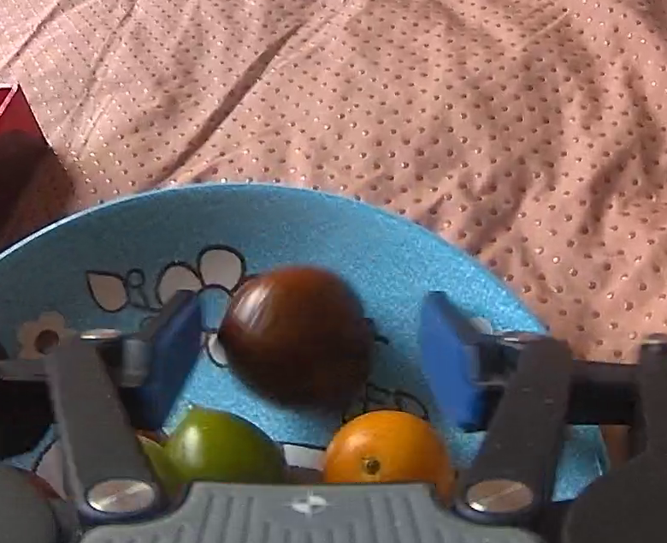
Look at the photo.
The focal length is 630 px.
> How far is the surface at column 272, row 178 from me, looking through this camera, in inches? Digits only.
8.6
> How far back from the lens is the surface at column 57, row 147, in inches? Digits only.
9.9
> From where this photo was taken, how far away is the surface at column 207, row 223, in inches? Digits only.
7.7
